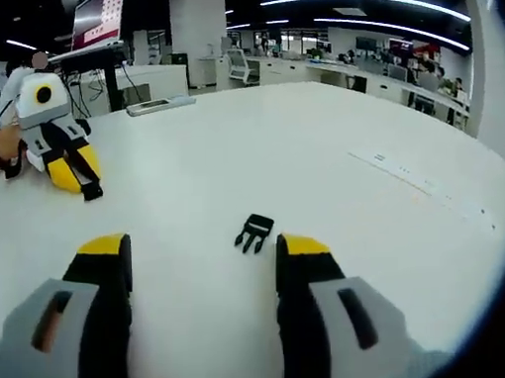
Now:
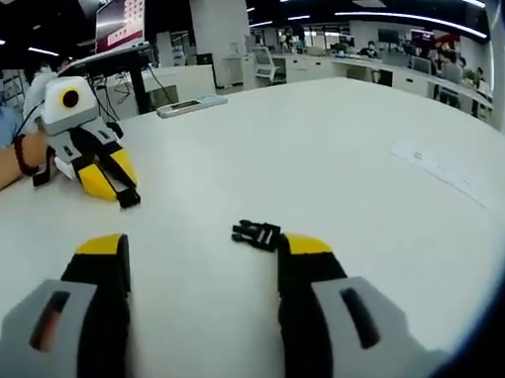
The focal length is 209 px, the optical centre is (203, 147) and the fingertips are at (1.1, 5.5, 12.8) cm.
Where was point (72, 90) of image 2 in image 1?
[46, 86]
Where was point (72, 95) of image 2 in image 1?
[46, 91]
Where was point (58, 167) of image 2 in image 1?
[29, 160]
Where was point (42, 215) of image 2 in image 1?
[14, 208]
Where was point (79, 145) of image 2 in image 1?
[49, 140]
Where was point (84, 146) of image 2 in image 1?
[54, 141]
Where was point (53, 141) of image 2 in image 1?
[26, 134]
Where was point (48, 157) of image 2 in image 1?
[19, 151]
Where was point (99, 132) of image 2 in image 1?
[68, 127]
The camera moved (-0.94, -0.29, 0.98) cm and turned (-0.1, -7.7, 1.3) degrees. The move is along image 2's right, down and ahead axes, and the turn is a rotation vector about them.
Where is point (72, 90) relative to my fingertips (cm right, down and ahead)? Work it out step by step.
In image 1: (46, 86)
Lens distortion: too large to triangulate
Depth ≈ 21.7 cm
Right of the camera ≈ -16.3 cm
Down from the camera ≈ -7.1 cm
From the fingertips = (right, down, depth) - fingertips = (-16.3, -7.1, 21.7) - (1.1, 5.5, 12.8) = (-17.4, -12.6, 8.9) cm
Would closing now pinch that exact spot? no
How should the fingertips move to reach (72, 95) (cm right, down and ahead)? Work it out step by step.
In image 1: (46, 91)
Lens distortion: too large to triangulate
Depth ≈ 21.8 cm
Right of the camera ≈ -16.2 cm
Down from the camera ≈ -6.4 cm
From the fingertips = (right, down, depth) - fingertips = (-16.2, -6.4, 21.8) - (1.1, 5.5, 12.8) = (-17.3, -11.9, 9.0) cm
Would closing now pinch that exact spot? no
